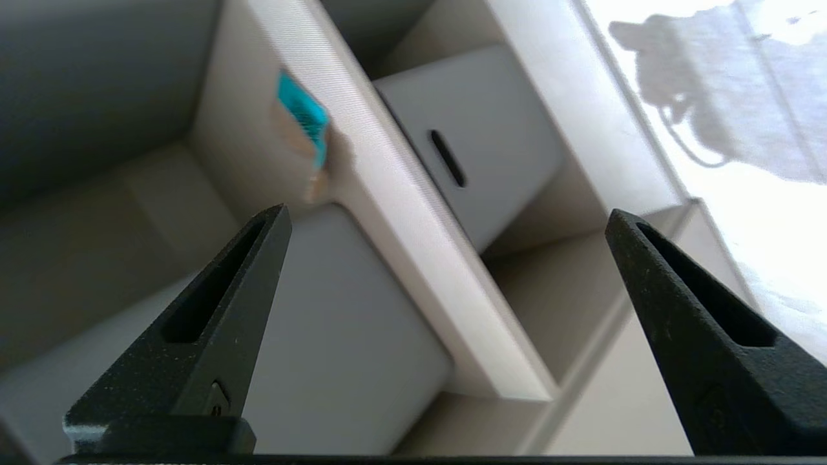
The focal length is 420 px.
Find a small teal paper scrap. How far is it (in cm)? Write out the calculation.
Position in the image: (297, 101)
Edge pixels: (285, 73), (326, 153)
Apparent size = sqrt((326 - 285)^2 + (153 - 73)^2) = 90 px
Actual size ≈ 8.4 cm
Distance from the camera = focal length * actual size / apparent size = 420 * 8.4 / 90 = 39.2 cm
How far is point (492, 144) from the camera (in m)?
0.579
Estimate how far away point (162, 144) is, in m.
0.618
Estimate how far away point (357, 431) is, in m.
0.367
